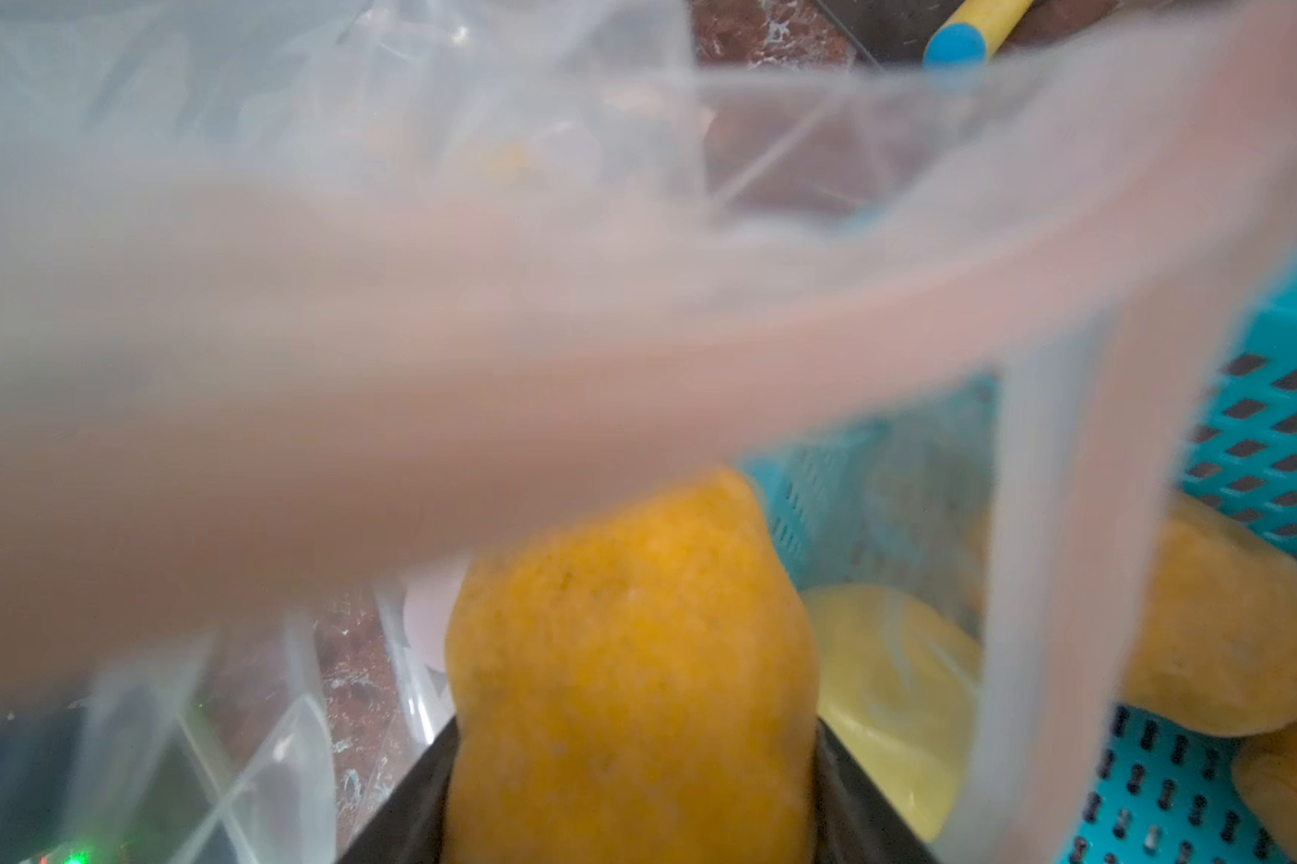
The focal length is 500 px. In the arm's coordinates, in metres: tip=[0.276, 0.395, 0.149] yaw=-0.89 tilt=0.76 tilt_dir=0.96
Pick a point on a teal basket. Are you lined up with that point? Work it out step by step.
Teal basket: pixel (1165, 834)
Going straight down, the gripper lands at: (634, 735)
Offset right in the picture ≈ 0.154 m
Offset up in the picture ≈ -0.049 m
Picture right, in the arm's axes = (cos(yaw), sin(yaw)) = (cos(-0.89), sin(-0.89)) = (0.629, -0.777)
Picture up, in the arm's axes = (-sin(yaw), cos(yaw)) = (0.777, 0.629)
Move = offset right × picture right + offset up × picture up = 0.154 × (0.629, -0.777) + (-0.049) × (0.777, 0.629) = (0.059, -0.150) m
New position = tip + move = (0.276, 0.395) + (0.059, -0.150) = (0.335, 0.245) m
Distance to move = √(0.059² + (-0.150)²) = 0.161 m
Lined up (within 0.02 m)? 0.161 ≥ 0.02, so no
